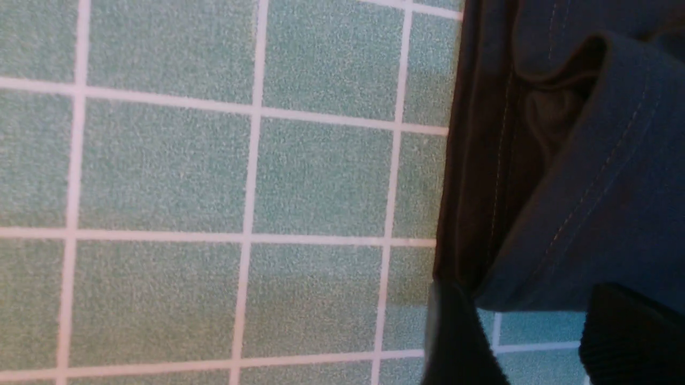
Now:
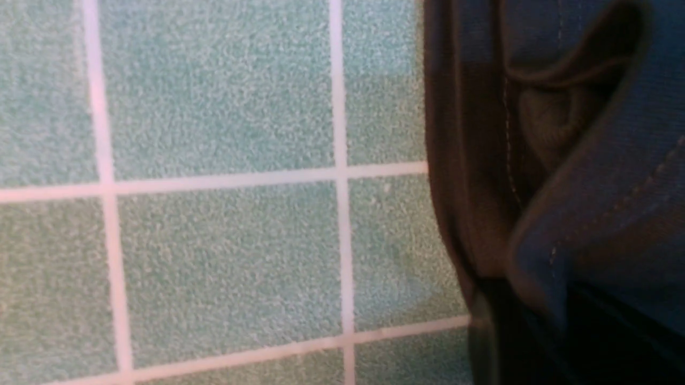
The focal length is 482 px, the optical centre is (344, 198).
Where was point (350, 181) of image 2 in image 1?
[402, 132]
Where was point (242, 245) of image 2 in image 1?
[329, 163]
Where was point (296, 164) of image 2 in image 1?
[370, 115]
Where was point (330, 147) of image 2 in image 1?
[393, 108]
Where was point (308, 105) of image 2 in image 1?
[383, 77]
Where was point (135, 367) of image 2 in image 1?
[253, 232]
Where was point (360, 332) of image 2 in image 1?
[395, 238]
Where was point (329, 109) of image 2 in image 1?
[396, 83]
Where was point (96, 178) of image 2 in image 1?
[250, 103]
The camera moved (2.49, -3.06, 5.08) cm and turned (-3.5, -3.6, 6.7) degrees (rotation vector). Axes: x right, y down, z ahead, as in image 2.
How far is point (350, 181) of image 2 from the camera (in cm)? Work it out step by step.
In image 1: (402, 132)
Lens distortion: small
With the camera's turn undone = (402, 132) rotated by (3.5, 3.6, -6.7) degrees = (424, 93)
Disparity in y = 93 - 181 = -88 px
Pixels from centre = 93 - 198 = -105 px
Depth = (focal length * move down - pixels from centre * move ahead) / disparity = (482 * (-3.06) - (-105) * 5.08) / (-88) = (-1474.92 - (-533.4)) / (-88) = -941.52 / (-88) = 10.7 cm
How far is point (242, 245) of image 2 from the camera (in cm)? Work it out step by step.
In image 1: (329, 163)
Lens distortion: small
With the camera's turn undone = (329, 163) rotated by (3.5, 3.6, -6.7) degrees = (354, 134)
Disparity in x = 354 - 242 = 112 px
Pixels from centre = 354 - 344 = 10 px
Depth = (focal length * move right - pixels from centre * move ahead) / disparity = (482 * 2.49 - 10 * 5.08) / 112 = (1200.18 - 50.8) / 112 = 1149.38 / 112 = 10.3 cm
